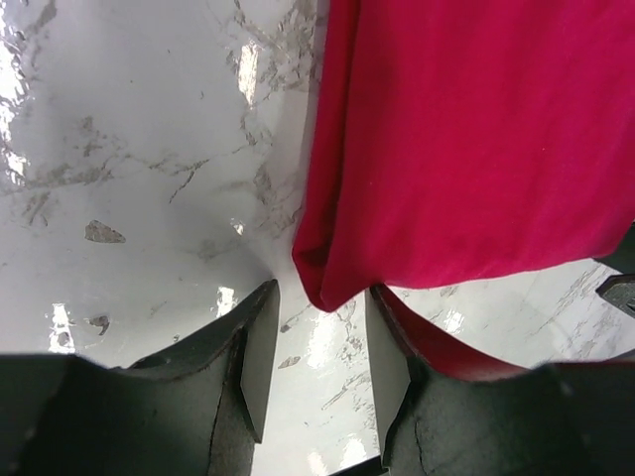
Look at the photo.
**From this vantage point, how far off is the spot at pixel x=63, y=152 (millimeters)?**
~95 mm

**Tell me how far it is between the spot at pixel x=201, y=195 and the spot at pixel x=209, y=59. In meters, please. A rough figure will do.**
~0.04 m

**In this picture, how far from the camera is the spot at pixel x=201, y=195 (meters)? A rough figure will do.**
~0.12 m

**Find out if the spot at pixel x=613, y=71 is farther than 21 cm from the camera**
no

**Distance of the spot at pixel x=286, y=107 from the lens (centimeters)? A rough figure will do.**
~11 cm

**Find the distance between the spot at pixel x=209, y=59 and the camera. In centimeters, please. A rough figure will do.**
~10 cm

